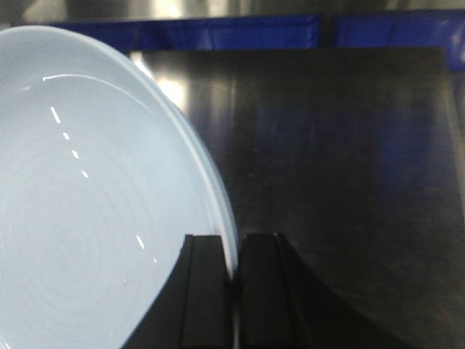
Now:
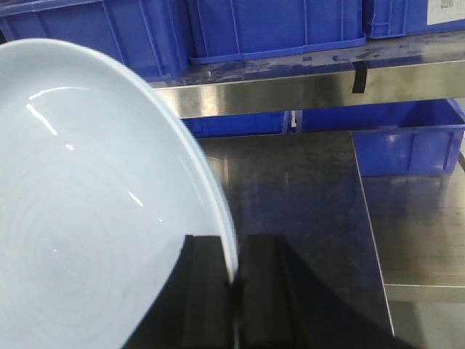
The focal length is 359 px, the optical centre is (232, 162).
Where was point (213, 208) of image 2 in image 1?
moved
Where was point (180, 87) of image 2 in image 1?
out of view
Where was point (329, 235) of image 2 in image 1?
[422, 263]
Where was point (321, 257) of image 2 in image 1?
[412, 306]
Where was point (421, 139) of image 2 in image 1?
out of view
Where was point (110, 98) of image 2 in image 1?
moved
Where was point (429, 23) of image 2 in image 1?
out of view
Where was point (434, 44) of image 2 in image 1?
out of view
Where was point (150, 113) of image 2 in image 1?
moved
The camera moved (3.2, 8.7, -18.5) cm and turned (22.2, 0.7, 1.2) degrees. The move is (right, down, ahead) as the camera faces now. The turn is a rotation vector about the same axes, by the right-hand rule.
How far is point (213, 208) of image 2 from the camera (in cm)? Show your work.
Match in image 1: it moved, so can't triangulate
Depth ≈ 10.9 cm
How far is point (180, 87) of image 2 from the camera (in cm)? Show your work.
Match in image 1: out of view, so can't triangulate
Depth ≈ 62.1 cm
